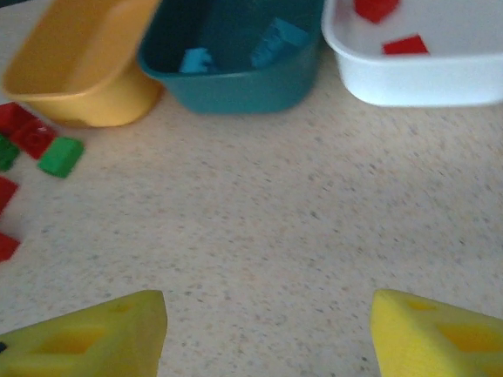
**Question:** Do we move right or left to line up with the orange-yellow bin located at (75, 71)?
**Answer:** Left for the orange-yellow bin located at (75, 71).

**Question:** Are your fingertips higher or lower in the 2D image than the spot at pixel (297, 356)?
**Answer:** The fingertips are higher in the 2D image.

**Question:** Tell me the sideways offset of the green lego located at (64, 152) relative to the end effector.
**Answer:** 20.3 centimetres to the left or so.

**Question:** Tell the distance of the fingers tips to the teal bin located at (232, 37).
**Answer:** Around 34.3 centimetres to the teal bin located at (232, 37).

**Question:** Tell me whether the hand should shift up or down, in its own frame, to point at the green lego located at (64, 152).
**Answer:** In the tool frame, pointing straight at the green lego located at (64, 152) requires the gripper to move down.

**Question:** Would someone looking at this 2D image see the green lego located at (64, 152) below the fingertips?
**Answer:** No.

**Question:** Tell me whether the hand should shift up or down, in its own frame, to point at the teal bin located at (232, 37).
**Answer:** To aim directly at the teal bin located at (232, 37), the end effector must shift, in its own frame, up.

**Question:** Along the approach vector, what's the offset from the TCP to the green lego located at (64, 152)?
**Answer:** Roughly 25.1 centimetres ahead of the tips.

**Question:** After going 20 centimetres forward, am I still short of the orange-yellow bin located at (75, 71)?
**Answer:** Yes.

